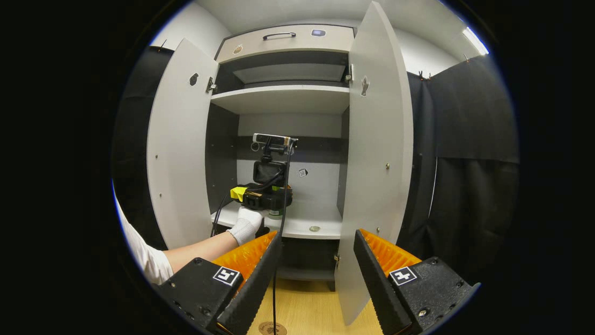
Estimate how far from the lens the spot at pixel (248, 73) is. In centimetres, please. 58.8
Estimate how far from the lens the spot at pixel (302, 176) is. In centimetres, please. 74.2
Estimate how far from the lens the spot at pixel (224, 275) is. In centimetres, please. 6.4
Estimate how far from the lens the spot at pixel (244, 121) is. In centimetres, please. 74.7
Estimate how far from the lens the spot at pixel (444, 215) is. In centimetres, please. 71.4
Estimate how far from the lens the spot at pixel (341, 100) is. In centimetres, please. 47.5
In this picture, how far from the camera is the spot at pixel (397, 131) in centimetres? 16.6
How far off is the spot at pixel (341, 100) from the spot at pixel (397, 131) in centimetres? 36.7
